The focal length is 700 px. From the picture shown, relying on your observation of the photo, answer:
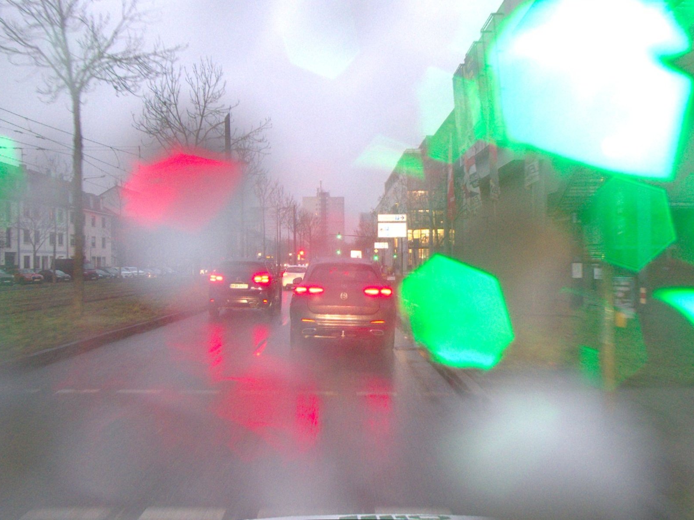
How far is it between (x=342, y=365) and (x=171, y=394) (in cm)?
388

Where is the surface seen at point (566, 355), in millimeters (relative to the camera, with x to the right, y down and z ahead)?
(3419, 1424, 10849)

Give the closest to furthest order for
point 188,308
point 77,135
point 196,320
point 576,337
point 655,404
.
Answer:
point 655,404
point 576,337
point 77,135
point 196,320
point 188,308

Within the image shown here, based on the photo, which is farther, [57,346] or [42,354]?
[57,346]

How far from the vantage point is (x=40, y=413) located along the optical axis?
7095 mm

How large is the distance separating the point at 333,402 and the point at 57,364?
4238 mm

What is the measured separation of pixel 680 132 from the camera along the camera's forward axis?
3802cm

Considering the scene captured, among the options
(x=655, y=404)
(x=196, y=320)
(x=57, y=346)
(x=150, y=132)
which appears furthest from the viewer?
(x=150, y=132)

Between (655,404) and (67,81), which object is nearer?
(655,404)

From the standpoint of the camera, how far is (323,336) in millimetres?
11457

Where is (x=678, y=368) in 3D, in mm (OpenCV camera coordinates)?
(4377, 1367, 9178)

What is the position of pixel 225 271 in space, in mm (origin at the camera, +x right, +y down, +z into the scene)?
(-3330, 284, 19244)

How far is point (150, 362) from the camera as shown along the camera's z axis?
11.0m

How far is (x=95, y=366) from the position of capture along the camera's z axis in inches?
405

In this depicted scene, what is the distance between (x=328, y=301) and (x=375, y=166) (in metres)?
38.1

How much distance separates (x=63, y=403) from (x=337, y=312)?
4.89m

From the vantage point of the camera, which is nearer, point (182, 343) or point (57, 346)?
point (57, 346)

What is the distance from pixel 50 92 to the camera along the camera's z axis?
16815mm

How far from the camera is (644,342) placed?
12.4m

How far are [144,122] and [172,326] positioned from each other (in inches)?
487

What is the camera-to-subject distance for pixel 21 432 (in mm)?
6431

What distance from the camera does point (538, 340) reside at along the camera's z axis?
42.6ft

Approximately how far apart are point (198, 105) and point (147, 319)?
1291cm
